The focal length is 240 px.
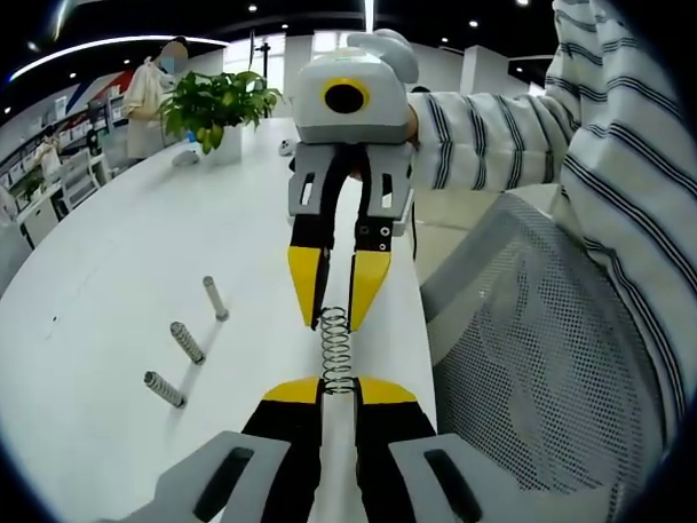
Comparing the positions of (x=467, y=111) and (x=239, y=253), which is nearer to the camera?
(x=467, y=111)

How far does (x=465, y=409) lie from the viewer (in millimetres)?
196

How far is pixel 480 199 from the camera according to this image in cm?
279.8

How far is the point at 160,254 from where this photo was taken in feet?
1.029

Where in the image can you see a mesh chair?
(523, 326)

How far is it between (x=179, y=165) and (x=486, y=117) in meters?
0.936

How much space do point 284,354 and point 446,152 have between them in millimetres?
256

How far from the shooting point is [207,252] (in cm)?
32.8

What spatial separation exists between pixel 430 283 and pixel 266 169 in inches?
21.27

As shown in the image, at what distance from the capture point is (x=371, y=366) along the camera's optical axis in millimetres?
220

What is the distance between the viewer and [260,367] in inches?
8.12

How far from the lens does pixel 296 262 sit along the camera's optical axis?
0.141 m

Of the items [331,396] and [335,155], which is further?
[331,396]

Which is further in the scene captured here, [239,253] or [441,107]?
[239,253]

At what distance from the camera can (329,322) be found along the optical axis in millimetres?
142

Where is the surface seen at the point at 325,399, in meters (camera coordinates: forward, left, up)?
(0.190, 0.020, -0.123)

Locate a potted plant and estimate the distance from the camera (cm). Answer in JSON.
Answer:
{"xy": [220, 102], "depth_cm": 49.0}

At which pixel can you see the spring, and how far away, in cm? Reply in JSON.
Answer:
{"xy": [337, 346], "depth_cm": 13.3}

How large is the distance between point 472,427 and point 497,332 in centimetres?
10.2

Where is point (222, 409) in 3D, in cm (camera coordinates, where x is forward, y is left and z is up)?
(16.6, 11.3, -13.2)
